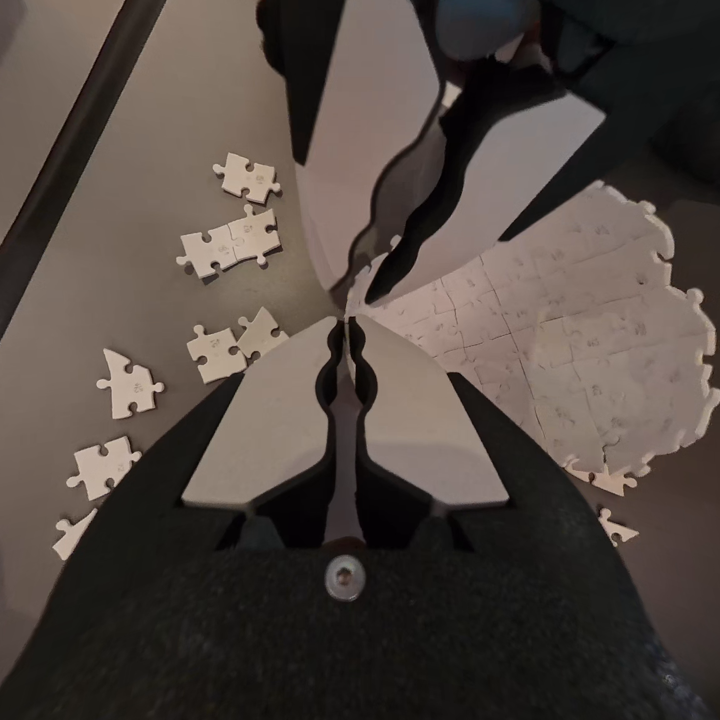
Operator: Distance from camera to the puzzle shell near (x=578, y=359) minus distance to the spot at pixel (x=304, y=607): what is it? Roughly is fine.
Robot: ~123 millimeters
Operator: Distance from camera to the spot at pixel (x=40, y=369) minus distance to the spot at pixel (x=429, y=248): what is it? Roughly is fine.
Robot: ~77 millimeters
Operator: Estimate depth: the spot at pixel (x=350, y=458). Roughly is fine.
Robot: ~205 millimeters
